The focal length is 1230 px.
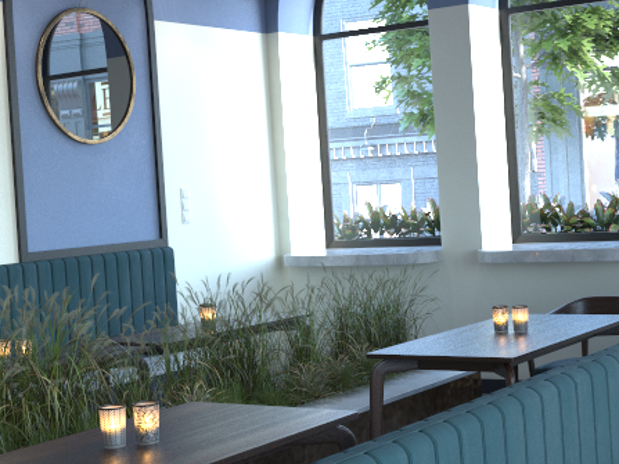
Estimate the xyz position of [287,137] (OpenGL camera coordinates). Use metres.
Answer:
(-0.17, 0.72, -9.34)

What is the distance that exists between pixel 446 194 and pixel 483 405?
5755 mm

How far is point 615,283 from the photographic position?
789 cm

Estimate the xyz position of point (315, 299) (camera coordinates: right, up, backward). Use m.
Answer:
(0.04, -0.51, -9.24)

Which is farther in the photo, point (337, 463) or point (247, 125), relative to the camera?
point (247, 125)

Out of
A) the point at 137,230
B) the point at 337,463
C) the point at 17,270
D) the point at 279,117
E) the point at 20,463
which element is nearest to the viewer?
the point at 337,463

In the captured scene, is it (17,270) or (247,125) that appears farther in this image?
(247,125)

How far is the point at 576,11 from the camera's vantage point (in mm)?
8439

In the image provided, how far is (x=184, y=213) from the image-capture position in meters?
8.49

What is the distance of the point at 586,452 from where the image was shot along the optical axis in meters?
3.26

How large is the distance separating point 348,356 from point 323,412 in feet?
6.79

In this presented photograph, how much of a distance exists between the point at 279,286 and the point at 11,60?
2.99m

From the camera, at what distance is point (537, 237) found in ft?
28.5

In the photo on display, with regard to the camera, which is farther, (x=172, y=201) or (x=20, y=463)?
(x=172, y=201)

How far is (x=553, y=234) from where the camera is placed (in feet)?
28.3

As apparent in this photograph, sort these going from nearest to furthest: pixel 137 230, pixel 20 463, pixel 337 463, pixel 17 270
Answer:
pixel 337 463, pixel 20 463, pixel 17 270, pixel 137 230

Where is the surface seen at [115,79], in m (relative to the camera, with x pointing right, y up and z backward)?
(-1.25, 0.98, -7.95)

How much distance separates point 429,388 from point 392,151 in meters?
3.51

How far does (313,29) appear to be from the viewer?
31.7 ft

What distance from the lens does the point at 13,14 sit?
23.9ft

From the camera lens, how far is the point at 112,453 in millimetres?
3545

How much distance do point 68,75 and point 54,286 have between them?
1.31 meters

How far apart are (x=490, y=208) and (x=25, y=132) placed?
10.6 feet
